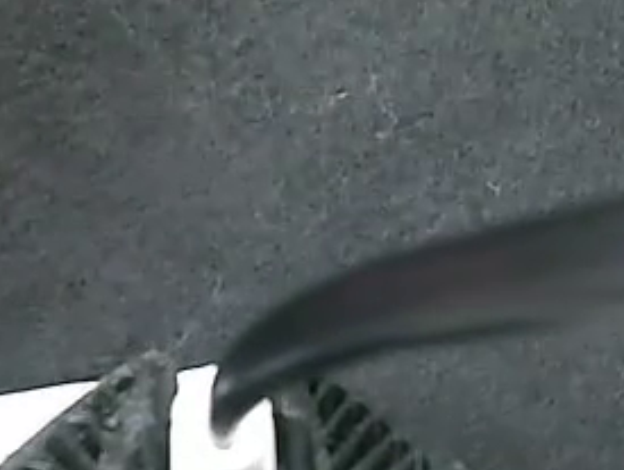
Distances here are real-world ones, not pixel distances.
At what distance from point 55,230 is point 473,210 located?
6.6 centimetres

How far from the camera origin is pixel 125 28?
0.162m

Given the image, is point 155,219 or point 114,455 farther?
point 155,219

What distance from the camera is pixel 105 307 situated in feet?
0.508

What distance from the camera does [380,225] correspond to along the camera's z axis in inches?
6.46

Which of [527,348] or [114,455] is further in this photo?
[527,348]

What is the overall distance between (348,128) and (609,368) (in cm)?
5.7

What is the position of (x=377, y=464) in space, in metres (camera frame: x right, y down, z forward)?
(0.007, 0.024, 0.109)

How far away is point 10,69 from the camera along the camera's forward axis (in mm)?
158

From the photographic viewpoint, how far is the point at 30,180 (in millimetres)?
156

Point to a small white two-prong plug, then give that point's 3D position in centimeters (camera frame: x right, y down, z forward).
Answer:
(216, 455), at (-1.1, 2.5, 11.8)

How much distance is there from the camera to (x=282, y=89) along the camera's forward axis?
165 mm

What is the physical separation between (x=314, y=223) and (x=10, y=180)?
0.154 feet

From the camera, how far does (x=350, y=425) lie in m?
0.117

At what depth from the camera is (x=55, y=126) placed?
158 mm

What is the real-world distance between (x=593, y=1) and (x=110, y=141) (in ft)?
0.277

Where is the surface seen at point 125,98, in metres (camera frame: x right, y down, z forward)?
(-0.029, -0.021, 0.160)
